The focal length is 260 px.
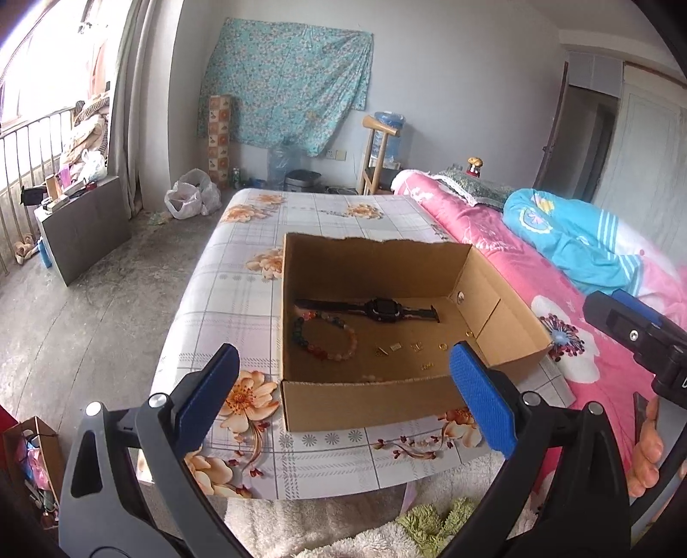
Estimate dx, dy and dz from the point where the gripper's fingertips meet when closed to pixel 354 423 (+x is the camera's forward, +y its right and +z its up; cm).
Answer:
(10.6, 0.9, -11.7)

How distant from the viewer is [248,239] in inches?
20.33

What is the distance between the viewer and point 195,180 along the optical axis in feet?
5.120

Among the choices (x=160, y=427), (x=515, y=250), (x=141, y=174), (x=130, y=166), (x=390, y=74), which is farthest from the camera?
(x=390, y=74)

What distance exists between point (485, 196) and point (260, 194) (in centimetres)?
81.3

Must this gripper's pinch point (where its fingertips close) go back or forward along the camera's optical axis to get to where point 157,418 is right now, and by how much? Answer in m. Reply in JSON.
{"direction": "back", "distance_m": 0.077}

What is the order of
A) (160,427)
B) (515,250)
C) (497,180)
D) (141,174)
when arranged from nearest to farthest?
1. (160,427)
2. (515,250)
3. (141,174)
4. (497,180)

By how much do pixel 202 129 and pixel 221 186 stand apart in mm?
533

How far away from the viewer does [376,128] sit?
3.525 ft

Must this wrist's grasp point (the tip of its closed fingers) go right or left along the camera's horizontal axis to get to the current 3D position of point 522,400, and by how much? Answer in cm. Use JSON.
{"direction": "right", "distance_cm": 5.7}

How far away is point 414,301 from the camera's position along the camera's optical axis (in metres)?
0.434

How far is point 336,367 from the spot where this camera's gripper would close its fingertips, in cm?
20.1

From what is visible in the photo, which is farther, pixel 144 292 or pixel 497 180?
pixel 497 180

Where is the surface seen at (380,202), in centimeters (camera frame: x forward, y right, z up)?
(80.7, 10.9, 22.3)

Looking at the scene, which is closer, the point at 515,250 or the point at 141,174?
the point at 515,250

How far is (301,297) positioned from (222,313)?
0.124 meters

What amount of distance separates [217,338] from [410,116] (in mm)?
2276

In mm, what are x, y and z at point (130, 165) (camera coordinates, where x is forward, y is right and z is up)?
(1198, -1417, 713)

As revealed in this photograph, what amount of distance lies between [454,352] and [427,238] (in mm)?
566

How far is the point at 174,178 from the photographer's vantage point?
1.460 meters

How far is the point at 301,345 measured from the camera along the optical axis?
33.1cm

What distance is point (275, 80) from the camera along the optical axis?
1610 mm

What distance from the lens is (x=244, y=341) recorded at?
1.048 feet

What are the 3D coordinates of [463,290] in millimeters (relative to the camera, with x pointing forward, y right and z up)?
(425, 204, -30)

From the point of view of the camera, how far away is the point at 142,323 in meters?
0.794

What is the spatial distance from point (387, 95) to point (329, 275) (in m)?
2.080

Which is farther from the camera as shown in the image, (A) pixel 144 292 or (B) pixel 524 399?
(A) pixel 144 292
